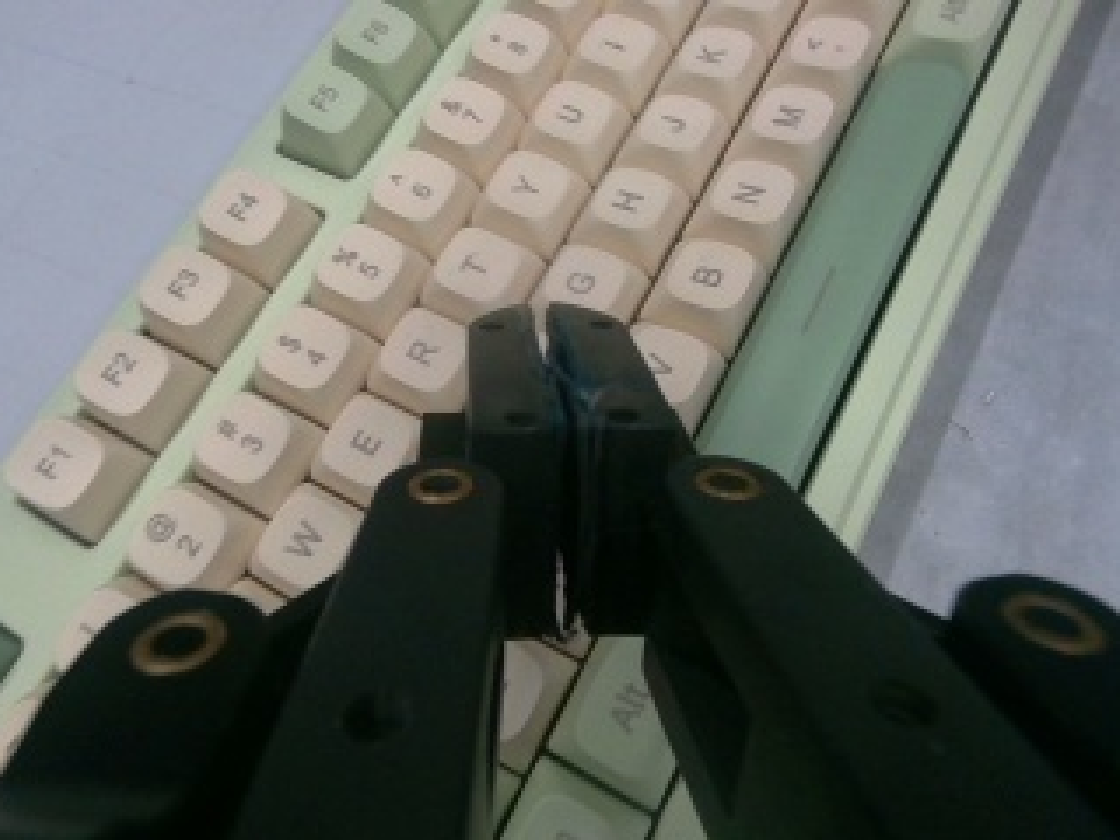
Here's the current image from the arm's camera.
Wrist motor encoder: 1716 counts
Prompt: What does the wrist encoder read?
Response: 1716 counts

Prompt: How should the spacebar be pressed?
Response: Gently, straight down, jaws closed.

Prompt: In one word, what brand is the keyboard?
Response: Unknown

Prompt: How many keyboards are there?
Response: There is one keyboard.

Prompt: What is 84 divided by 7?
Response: It's 12.

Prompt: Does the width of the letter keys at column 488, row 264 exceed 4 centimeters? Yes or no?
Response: no

